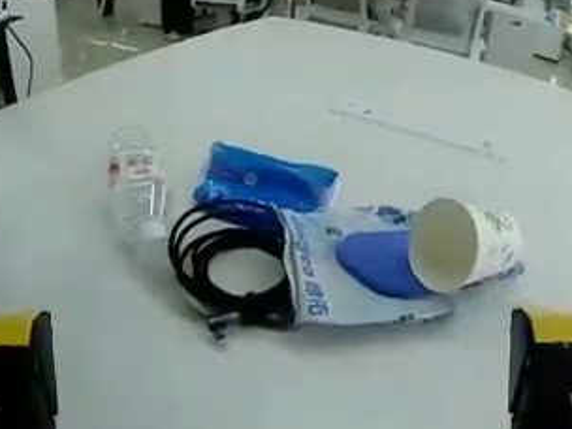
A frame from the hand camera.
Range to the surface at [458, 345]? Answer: Roughly 27.4 cm.
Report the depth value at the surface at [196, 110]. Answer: Roughly 56.8 cm.
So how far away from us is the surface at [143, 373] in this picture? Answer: Roughly 24.1 cm.
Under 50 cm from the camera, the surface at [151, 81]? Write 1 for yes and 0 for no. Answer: 0
